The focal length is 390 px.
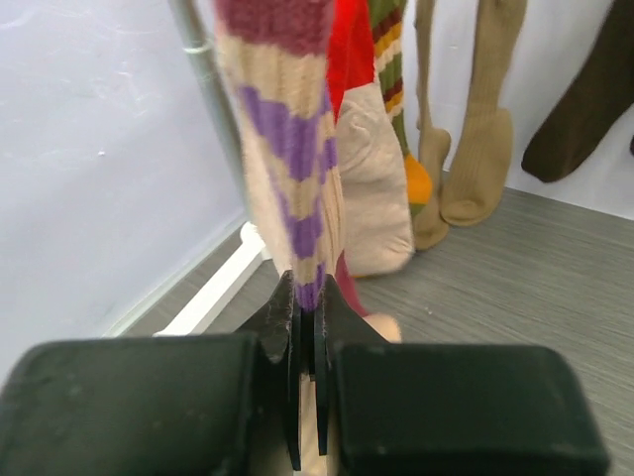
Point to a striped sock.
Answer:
(288, 149)

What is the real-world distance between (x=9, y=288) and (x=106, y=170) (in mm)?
158

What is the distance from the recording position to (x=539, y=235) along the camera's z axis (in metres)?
0.45

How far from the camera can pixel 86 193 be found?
1.415ft

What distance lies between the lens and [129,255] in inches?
19.66

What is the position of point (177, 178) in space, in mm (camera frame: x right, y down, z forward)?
(-189, -80, 519)

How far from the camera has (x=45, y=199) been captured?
0.40 metres

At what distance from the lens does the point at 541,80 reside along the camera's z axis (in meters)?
0.41

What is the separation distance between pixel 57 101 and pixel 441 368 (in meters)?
0.46

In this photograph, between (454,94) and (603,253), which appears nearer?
(603,253)

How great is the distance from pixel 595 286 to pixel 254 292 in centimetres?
36.5

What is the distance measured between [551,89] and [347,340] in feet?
1.46

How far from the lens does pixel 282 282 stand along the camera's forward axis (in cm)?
12.9

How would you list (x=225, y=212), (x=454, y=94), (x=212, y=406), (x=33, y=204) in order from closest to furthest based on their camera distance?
(x=212, y=406), (x=33, y=204), (x=454, y=94), (x=225, y=212)

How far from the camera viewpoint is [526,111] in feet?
1.44

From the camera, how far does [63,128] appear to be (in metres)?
0.39

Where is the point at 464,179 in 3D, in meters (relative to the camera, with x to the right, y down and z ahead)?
(0.168, -0.066, 0.445)

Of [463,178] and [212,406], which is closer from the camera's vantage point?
[212,406]
